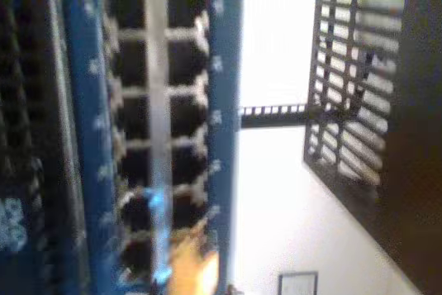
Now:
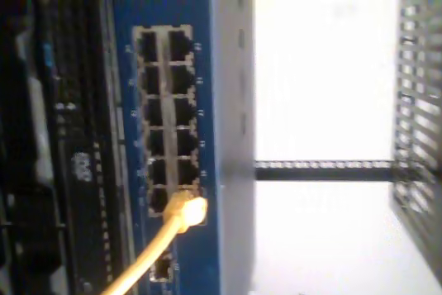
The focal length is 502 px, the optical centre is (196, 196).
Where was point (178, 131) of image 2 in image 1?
[176, 148]
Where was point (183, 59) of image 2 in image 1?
[191, 27]
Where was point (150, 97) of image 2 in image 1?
[129, 93]
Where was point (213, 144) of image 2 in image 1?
[233, 166]
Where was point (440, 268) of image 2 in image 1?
[390, 244]
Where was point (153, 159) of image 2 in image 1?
[132, 193]
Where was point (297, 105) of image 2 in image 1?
hidden
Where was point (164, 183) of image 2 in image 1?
[151, 229]
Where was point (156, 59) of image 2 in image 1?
[142, 25]
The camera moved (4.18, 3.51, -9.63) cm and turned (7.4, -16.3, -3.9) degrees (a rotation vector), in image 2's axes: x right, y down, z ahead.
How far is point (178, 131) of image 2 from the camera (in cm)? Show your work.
Match in image 1: (176, 148)
Lens distortion: small
Corrected for the turn = (176, 148) rotated by (-7.4, 16.3, 3.9) degrees = (322, 217)
Parallax in x = 322 - 178 = 144 px
Pixels from centre = 322 - 196 = 126 px
Depth = (focal length × move right - pixels from centre × move ahead) / parallax = (502 × 4.18 - 126 × (-9.63)) / 144 = (2098.36 - (-1213.38)) / 144 = 3311.74 / 144 = 23.0 cm
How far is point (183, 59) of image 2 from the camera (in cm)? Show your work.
Match in image 1: (191, 27)
Lens distortion: small
Corrected for the turn = (191, 27) rotated by (-7.4, 16.3, 3.9) degrees = (345, 96)
Parallax in x = 345 - 183 = 162 px
Pixels from centre = 345 - 196 = 149 px
Depth = (focal length × move right - pixels from centre × move ahead) / parallax = (502 × 4.18 - 149 × (-9.63)) / 162 = (2098.36 - (-1434.87)) / 162 = 3533.23 / 162 = 21.8 cm
